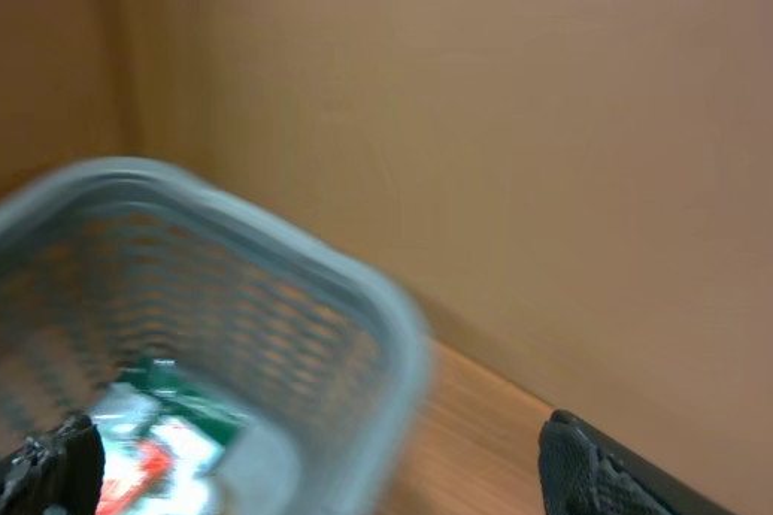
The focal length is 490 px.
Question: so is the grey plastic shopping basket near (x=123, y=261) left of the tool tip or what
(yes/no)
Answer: Yes

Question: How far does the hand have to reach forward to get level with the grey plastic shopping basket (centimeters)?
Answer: Along the tool axis, the grey plastic shopping basket sits beyond the tool tip by 30.7 cm.

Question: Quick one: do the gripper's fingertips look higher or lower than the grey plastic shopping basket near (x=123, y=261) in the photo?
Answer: The gripper's fingertips are lower in the photo.

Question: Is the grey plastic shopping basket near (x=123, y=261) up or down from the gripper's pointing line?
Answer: For pointing at the grey plastic shopping basket near (x=123, y=261), the required vertical shift in the end effector's frame is down.

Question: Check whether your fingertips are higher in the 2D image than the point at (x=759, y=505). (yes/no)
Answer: Yes.

